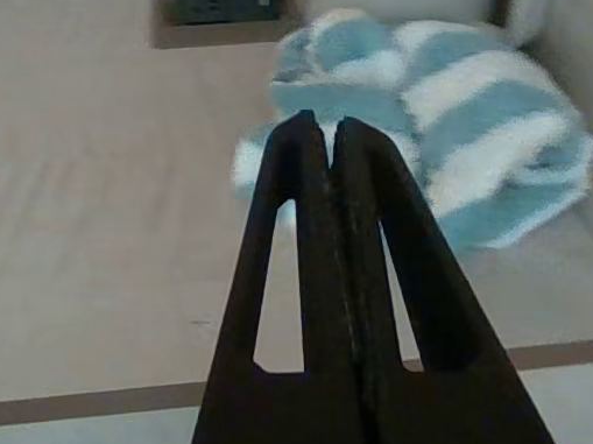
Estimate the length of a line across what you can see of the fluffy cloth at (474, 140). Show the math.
Physical size: about 20.0 cm
Edges: (311, 23), (567, 207)
Size in the image = sqrt((567 - 311)^2 + (207 - 23)^2) = 315 px
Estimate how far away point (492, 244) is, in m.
0.462
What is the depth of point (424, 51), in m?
0.457
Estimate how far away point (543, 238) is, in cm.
47.6
